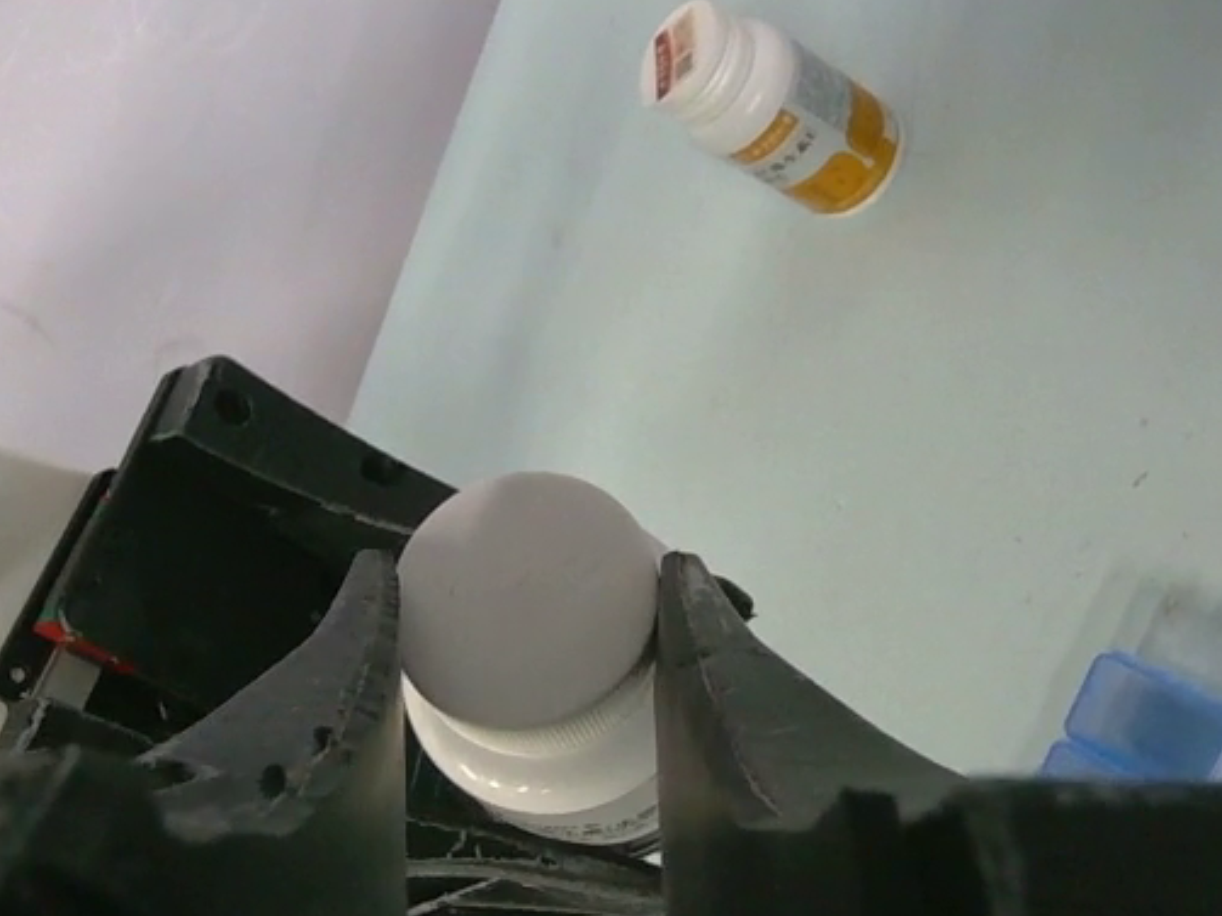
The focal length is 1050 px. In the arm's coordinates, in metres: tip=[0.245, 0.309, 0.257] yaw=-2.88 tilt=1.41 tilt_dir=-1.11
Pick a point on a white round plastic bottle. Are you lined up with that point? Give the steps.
White round plastic bottle: at (766, 105)
Going straight down, the gripper lands at: (546, 576)
Gap right in the image ≈ -0.063 m (measured in the arm's xy plane; from this camera angle, the point appears right of the landing spot)
Gap up in the image ≈ 0.219 m
Image right, in the arm's axes = (cos(yaw), sin(yaw)) = (cos(-2.88), sin(-2.88)) = (-0.966, -0.259)
Image up, in the arm's axes = (-sin(yaw), cos(yaw)) = (0.259, -0.966)
Move = gap right × image right + gap up × image up = -0.063 × (-0.966, -0.259) + 0.219 × (0.259, -0.966) = (0.118, -0.195) m
Goal = tip + move = (0.245, 0.309) + (0.118, -0.195) = (0.363, 0.114) m
Distance to move = √(0.118² + (-0.195)²) = 0.228 m
Lined up (within 0.02 m)? 0.228 ≥ 0.02, so no
